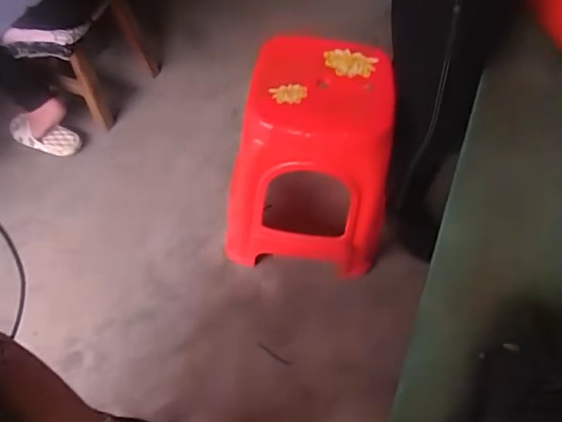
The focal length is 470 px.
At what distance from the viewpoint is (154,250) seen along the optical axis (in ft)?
4.162

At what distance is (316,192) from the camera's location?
1271 millimetres

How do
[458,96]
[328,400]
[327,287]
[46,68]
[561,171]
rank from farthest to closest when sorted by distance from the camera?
[46,68] > [327,287] > [328,400] > [458,96] > [561,171]

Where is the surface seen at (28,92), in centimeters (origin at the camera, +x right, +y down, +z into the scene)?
(-75.5, -35.5, 141.6)

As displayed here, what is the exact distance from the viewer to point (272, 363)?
3.626 feet

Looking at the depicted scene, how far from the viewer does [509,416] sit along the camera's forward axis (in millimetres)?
411

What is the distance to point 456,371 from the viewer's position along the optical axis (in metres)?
0.523

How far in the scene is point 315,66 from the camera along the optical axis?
98.0cm

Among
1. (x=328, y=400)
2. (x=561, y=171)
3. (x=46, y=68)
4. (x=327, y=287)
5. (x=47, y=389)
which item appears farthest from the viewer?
(x=46, y=68)

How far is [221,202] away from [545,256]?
92.2 centimetres

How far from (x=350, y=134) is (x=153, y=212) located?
2.307 feet

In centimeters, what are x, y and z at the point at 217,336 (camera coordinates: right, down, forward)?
(-15.0, 29.6, 111.7)

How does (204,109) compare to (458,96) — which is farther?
(204,109)

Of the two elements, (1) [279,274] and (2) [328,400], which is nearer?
(2) [328,400]

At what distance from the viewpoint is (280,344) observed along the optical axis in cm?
112.2

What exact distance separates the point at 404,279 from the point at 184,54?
110.3cm

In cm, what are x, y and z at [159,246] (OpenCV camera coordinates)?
(-32.9, 9.5, 127.8)

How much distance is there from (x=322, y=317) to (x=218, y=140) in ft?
2.281

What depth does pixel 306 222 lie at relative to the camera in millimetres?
1286

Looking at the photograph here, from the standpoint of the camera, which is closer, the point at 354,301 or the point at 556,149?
the point at 556,149

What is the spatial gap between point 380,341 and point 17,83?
50.05 inches

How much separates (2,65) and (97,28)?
0.328 meters

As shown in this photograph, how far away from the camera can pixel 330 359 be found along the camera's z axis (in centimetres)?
110.4
